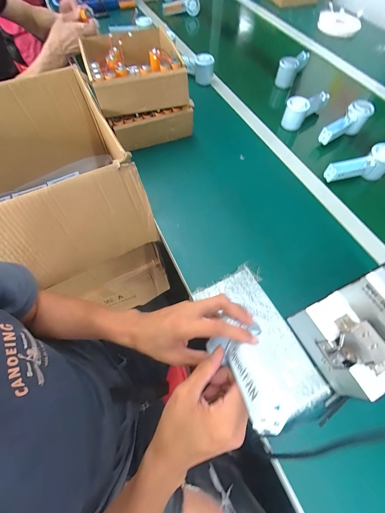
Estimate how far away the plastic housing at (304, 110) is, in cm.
59.6
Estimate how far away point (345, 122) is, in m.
0.534
